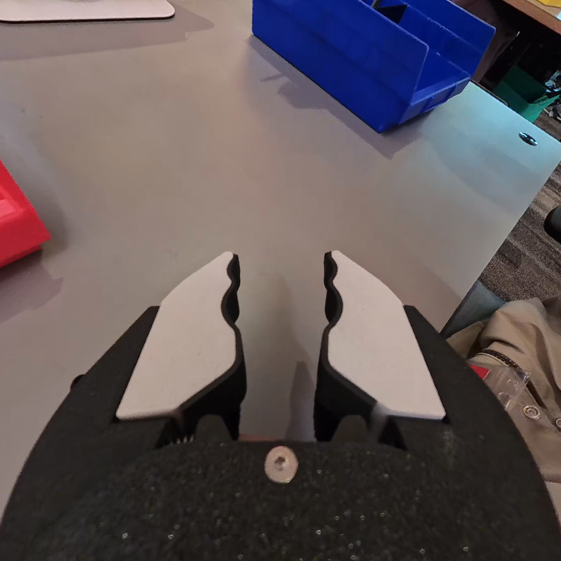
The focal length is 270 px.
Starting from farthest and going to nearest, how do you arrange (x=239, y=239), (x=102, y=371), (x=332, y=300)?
(x=239, y=239)
(x=332, y=300)
(x=102, y=371)

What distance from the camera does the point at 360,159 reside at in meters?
0.323

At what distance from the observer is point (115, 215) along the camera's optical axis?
21.5 cm

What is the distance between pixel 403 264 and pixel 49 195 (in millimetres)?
302

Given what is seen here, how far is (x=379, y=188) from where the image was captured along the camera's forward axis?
30.5 centimetres

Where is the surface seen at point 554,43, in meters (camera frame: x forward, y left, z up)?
(1.188, -1.249, 1.079)

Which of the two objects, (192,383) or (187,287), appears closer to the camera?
(192,383)

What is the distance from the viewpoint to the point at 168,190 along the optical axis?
0.239 meters

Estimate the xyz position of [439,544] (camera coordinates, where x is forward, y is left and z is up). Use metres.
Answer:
(0.041, -0.024, -0.039)

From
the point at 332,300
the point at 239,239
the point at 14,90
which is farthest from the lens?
the point at 14,90

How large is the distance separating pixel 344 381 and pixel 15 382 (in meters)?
0.185

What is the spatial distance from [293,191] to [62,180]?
0.194m

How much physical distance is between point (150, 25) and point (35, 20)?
12.5 centimetres

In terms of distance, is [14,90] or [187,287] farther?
[14,90]

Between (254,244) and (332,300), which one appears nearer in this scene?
(332,300)

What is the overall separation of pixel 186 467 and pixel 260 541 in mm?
17

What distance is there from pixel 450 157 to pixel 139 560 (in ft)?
1.549

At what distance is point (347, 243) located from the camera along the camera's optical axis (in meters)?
0.254

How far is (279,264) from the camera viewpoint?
22.8 cm

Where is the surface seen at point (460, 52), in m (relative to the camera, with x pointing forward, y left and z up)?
(0.393, -0.270, 0.341)

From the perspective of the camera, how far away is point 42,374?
15.8 cm

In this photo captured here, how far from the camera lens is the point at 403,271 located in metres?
0.254

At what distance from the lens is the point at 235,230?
0.767ft
